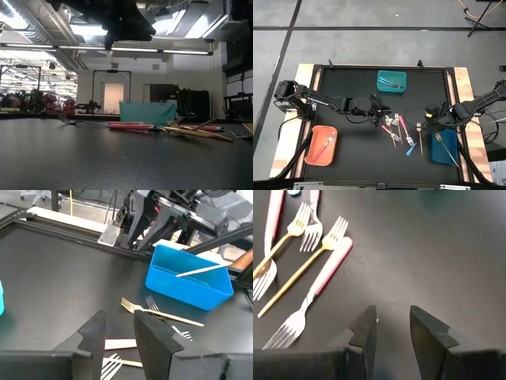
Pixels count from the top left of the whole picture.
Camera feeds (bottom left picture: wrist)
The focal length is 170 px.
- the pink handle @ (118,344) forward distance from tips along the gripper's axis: 149 mm.
